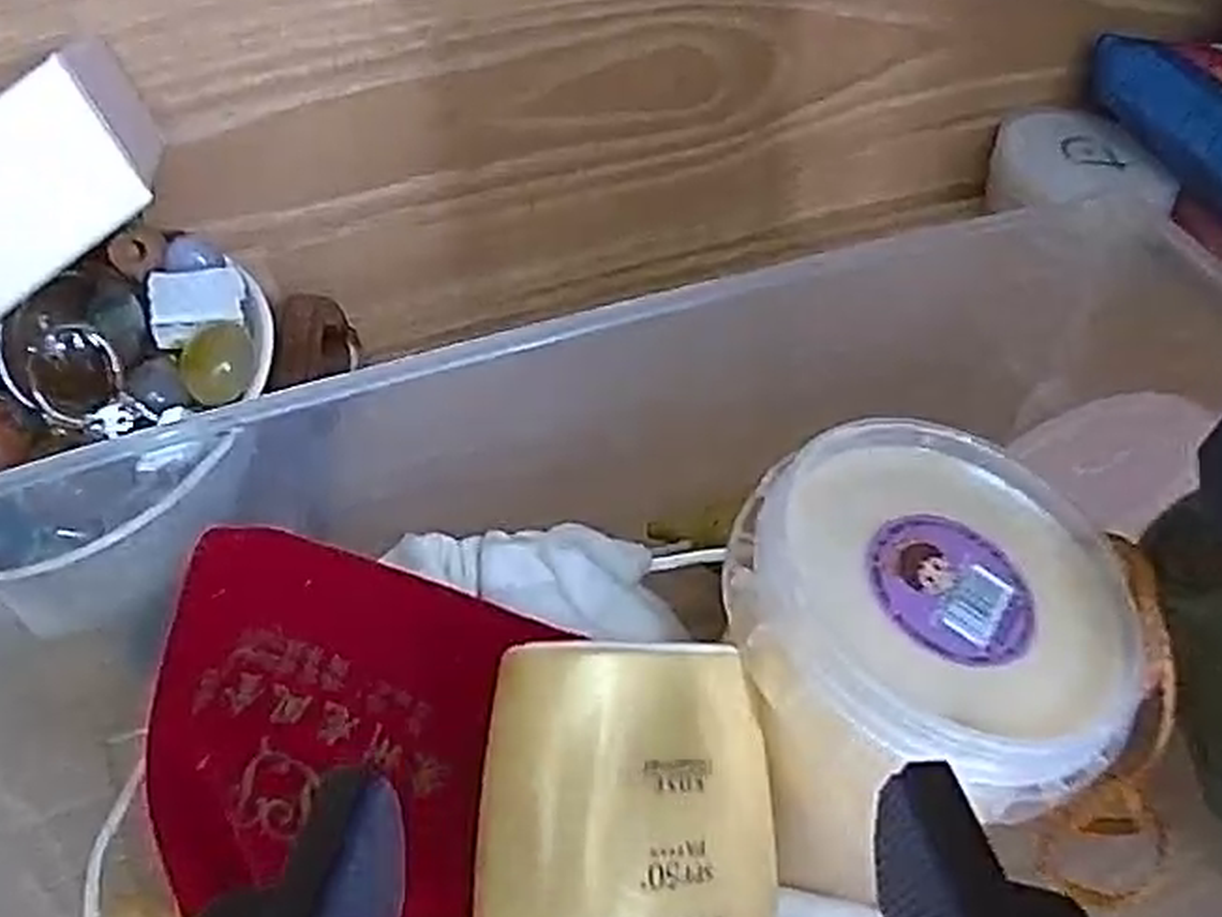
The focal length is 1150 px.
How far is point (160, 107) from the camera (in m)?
0.247
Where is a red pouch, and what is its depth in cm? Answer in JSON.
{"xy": [306, 655], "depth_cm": 16.8}
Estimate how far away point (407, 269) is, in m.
0.307
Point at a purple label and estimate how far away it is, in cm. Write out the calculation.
Location: (951, 587)
Endpoints: (876, 533), (1027, 647)
Apparent span = √((1027 − 876)² + (647 − 533)²) = 189 px
Actual span ≈ 2.9 cm
Distance = focal length × actual span ÷ apparent span = 1150 × 2.9 ÷ 189 = 17.6 cm
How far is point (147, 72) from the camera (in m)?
0.240
